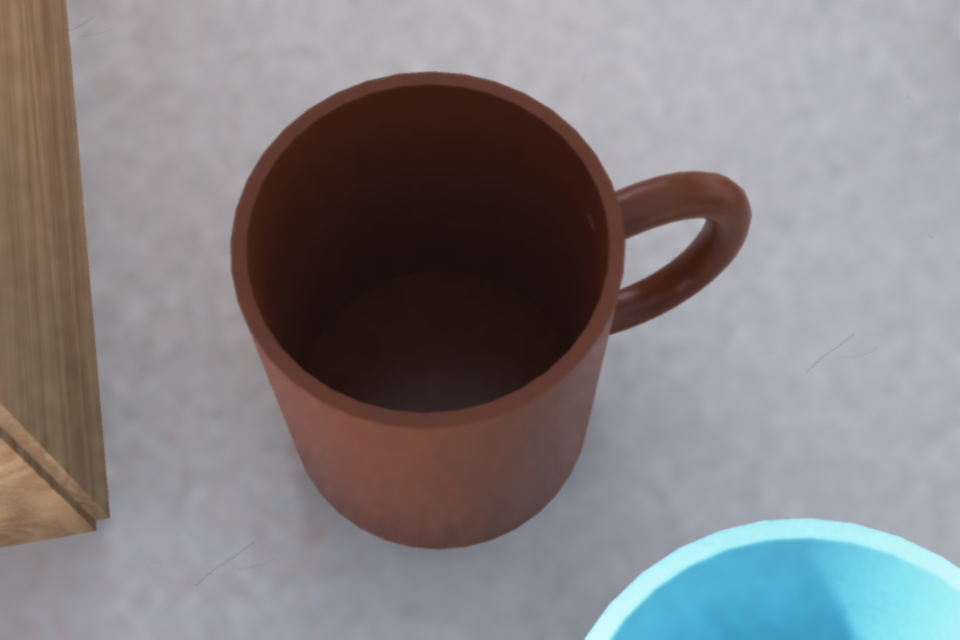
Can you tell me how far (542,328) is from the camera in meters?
0.356

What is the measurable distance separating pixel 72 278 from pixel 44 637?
0.086 metres

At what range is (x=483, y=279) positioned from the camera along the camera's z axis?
0.362 metres

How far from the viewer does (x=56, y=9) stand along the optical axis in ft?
1.253

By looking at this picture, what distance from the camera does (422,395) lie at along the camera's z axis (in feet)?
1.146

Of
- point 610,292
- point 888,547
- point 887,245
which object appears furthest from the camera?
point 887,245

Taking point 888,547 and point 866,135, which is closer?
point 888,547

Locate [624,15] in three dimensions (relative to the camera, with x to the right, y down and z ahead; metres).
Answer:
(0.041, -0.086, 0.397)

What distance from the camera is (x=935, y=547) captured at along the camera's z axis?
1.113ft

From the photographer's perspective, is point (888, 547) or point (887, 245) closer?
point (888, 547)

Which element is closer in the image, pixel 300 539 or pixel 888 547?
pixel 888 547

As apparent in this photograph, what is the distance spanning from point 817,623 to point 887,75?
0.188m

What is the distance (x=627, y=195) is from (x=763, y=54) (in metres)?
0.129

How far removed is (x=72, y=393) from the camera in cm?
32.4

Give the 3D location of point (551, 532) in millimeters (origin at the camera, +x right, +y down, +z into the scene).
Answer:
(17, 51, 340)

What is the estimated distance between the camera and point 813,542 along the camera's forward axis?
225mm

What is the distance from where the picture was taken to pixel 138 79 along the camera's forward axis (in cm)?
38.9

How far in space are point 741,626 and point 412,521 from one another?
0.271 ft

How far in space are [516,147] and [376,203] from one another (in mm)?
43

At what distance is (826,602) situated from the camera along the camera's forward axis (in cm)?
24.8

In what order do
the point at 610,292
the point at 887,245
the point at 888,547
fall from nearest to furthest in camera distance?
the point at 888,547 → the point at 610,292 → the point at 887,245

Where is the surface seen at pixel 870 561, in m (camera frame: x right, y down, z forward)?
(0.063, 0.039, 0.227)

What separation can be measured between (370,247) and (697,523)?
0.340 feet
